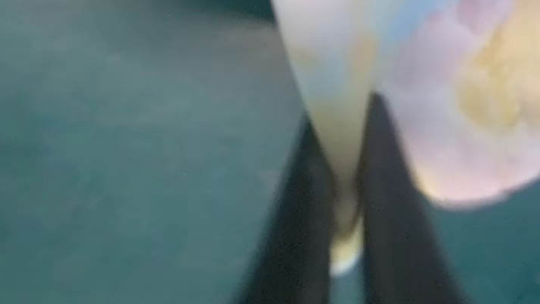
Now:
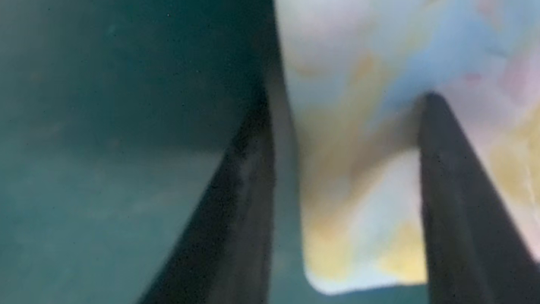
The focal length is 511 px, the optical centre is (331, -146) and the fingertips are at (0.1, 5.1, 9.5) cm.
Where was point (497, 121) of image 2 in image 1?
[457, 52]
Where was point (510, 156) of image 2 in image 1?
[473, 84]
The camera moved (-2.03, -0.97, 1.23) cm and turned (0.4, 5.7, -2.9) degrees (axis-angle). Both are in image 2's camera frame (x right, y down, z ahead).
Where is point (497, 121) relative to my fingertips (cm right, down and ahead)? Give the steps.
In image 1: (457, 52)
Lens distortion: small
Corrected for the turn = (457, 52) rotated by (-0.4, -5.7, 2.9) degrees = (394, 57)
Shift in x = 394 - 497 = -103 px
Pixels from centre = 394 - 331 = 63 px
Depth = (focal length · move right - pixels from centre · move ahead) / shift = (511 · (-2.03) - 63 · 1.23) / (-103) = (-1037.33 - 77.49) / (-103) = -1114.82 / (-103) = 10.8 cm
Right of the camera ≈ 3.5 cm
Down from the camera ≈ 5.3 cm
Offset = (right, down, depth) - fingertips = (3.5, 5.3, 10.8) - (0.1, 5.1, 9.5) = (3.4, 0.2, 1.3) cm
Would the fingertips close on that exact spot? maybe
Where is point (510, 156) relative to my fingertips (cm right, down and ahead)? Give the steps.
In image 1: (473, 84)
Lens distortion: small
Corrected for the turn = (473, 84) rotated by (-0.4, -5.7, 2.9) degrees = (408, 89)
Shift in x = 408 - 510 = -102 px
Pixels from centre = 408 - 331 = 77 px
Depth = (focal length · move right - pixels from centre · move ahead) / shift = (511 · (-2.03) - 77 · 1.23) / (-102) = (-1037.33 - 94.71) / (-102) = -1132.04 / (-102) = 11.1 cm
Right of the camera ≈ 3.9 cm
Down from the camera ≈ 6.1 cm
Offset = (right, down, depth) - fingertips = (3.9, 6.1, 11.1) - (0.1, 5.1, 9.5) = (3.8, 1.0, 1.6) cm
Would the fingertips close on that exact spot? maybe
